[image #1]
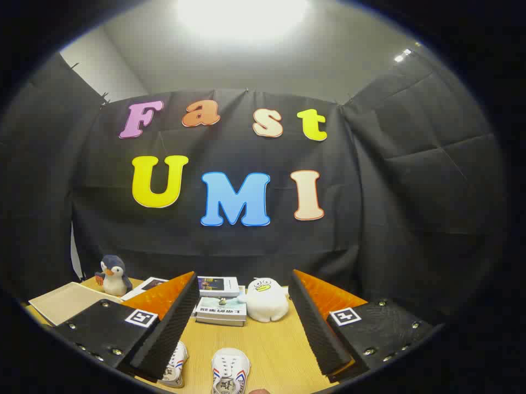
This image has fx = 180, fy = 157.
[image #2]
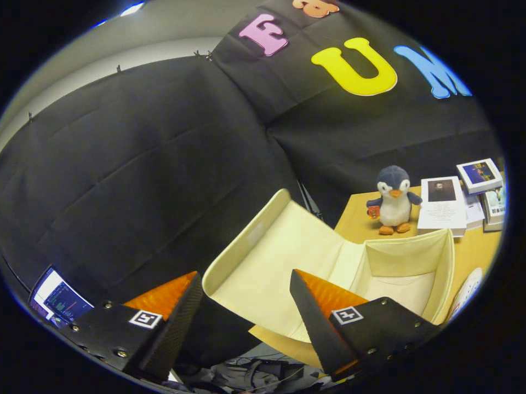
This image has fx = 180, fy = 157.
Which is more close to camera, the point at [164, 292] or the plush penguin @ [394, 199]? point at [164, 292]
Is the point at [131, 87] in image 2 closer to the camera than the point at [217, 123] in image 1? yes
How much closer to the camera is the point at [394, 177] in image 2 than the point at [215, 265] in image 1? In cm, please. 46.9
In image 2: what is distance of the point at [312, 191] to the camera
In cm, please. 113.7
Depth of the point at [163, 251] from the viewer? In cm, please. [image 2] 59.6
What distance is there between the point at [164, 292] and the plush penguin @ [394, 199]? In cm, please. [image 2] 58.2
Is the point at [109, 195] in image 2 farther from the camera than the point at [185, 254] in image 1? no
